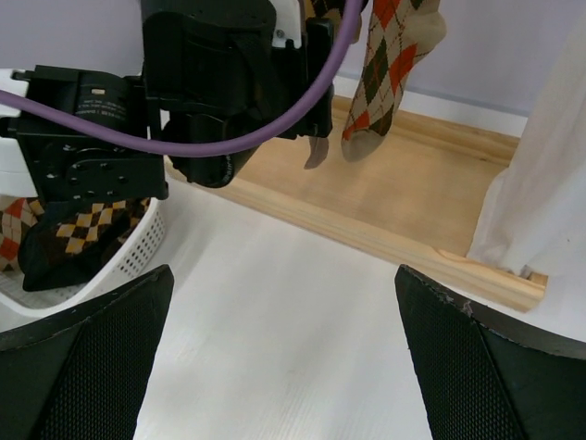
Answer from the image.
**What's the depth of the spot at [155, 131] in this frame? No need to be exact.**
About 21 cm.

**Tell me the distance between the camera and the spot at [216, 279]. No need to be exact.**
It's about 52 cm away.

**Camera-to-spot at [73, 383] range? No need to be exact.**
Looks like 8 cm.

**Depth check: which is nearer the camera, the spot at [254, 368] or the spot at [505, 164]?**
Going with the spot at [254, 368].

**Am I right that the spot at [463, 256] is closer to the camera than the spot at [117, 349], or not? Write 1 for yes and 0 for no.**
0

